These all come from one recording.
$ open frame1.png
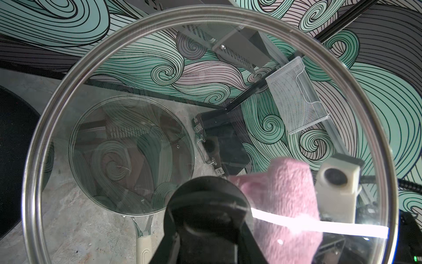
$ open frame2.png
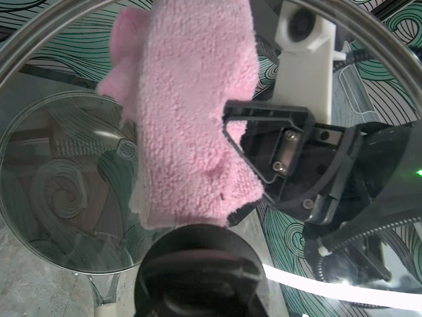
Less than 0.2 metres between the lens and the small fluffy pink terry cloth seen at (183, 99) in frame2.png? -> yes
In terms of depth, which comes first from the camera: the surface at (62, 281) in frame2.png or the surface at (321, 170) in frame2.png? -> That's the surface at (321, 170) in frame2.png.
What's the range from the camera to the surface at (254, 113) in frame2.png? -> 0.13 metres.
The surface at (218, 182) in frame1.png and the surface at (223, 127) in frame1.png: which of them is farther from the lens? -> the surface at (223, 127) in frame1.png
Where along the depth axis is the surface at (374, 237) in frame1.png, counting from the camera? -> Approximately 0.13 metres.
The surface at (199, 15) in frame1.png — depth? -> Maybe 0.13 metres.
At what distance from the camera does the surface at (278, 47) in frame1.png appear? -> The surface at (278, 47) in frame1.png sits about 0.61 metres away.
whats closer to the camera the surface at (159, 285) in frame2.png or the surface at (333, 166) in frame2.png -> Pretty sure it's the surface at (159, 285) in frame2.png.
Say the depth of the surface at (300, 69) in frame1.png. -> Somewhere near 0.63 metres.
